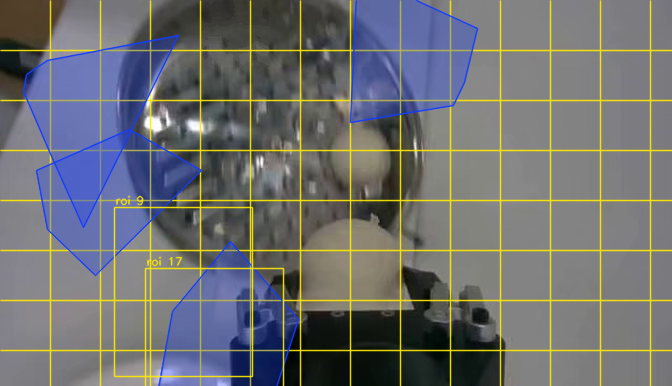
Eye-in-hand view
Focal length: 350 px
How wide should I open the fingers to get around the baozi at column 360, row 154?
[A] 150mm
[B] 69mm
[B]
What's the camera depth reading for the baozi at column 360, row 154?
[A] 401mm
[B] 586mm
[A]
